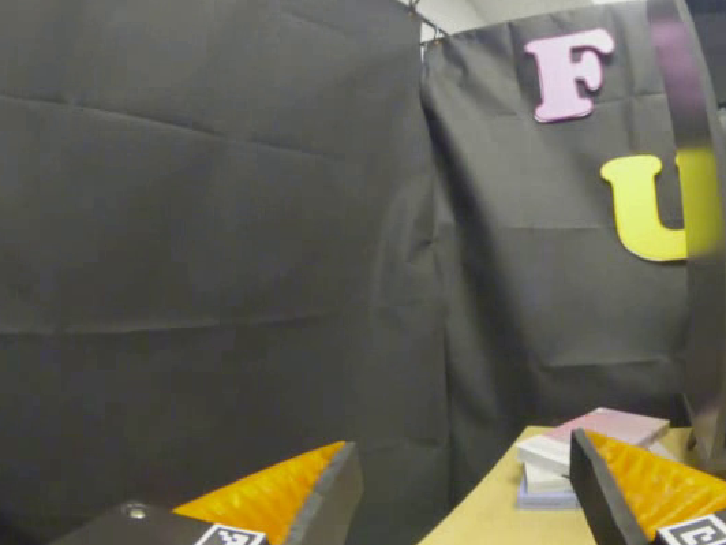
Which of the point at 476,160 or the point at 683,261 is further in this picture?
the point at 476,160

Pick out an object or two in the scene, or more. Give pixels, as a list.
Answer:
- tall cabinet (698, 262)

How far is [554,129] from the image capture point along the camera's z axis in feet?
3.75

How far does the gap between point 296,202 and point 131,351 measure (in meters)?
0.51

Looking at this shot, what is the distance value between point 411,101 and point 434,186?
345mm

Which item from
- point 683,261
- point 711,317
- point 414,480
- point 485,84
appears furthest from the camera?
point 485,84

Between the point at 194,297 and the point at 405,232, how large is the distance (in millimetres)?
644

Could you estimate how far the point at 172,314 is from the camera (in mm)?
715

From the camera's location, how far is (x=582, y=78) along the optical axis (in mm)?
1106

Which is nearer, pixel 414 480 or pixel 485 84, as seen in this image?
pixel 414 480

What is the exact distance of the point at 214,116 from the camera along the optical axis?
784 mm

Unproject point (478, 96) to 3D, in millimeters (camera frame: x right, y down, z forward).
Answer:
(367, -659, 1291)

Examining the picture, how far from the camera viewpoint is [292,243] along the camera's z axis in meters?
0.93

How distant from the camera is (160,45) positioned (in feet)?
2.19

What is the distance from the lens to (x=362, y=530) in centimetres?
94.8

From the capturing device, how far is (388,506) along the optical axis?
3.360 feet

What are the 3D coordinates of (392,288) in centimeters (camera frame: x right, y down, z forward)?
(7.6, 5.0, 115.8)

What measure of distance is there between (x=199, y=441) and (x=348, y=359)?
1.398 feet
